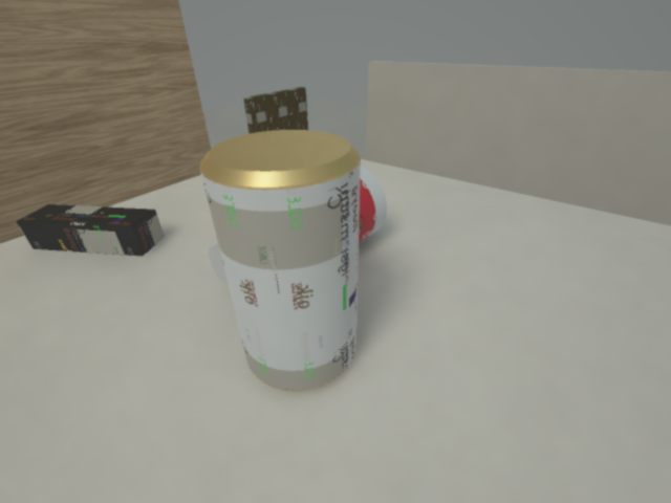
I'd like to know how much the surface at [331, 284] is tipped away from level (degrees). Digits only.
90

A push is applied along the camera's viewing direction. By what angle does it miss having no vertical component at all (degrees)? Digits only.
33

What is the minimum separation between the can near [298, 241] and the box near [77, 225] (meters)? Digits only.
0.146

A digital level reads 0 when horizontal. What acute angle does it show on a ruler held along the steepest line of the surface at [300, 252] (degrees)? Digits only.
90

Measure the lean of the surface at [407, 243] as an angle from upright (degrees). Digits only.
90

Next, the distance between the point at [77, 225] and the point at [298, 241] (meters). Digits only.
0.258

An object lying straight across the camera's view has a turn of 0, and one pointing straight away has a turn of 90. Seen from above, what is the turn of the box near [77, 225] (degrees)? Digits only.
8

